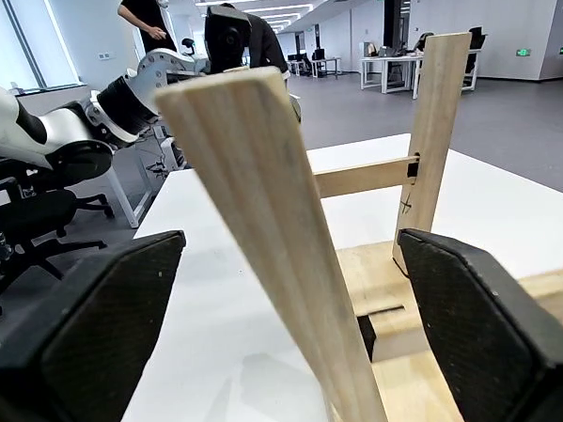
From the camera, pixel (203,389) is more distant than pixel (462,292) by 0.177 m.
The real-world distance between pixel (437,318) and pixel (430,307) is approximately 0.004 m.
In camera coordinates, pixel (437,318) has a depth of 0.072 m.
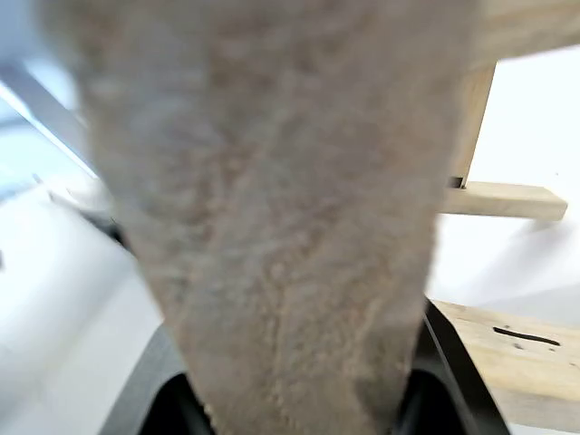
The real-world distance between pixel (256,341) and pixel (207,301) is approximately 0.023 m.
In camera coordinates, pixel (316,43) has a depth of 0.069 m.
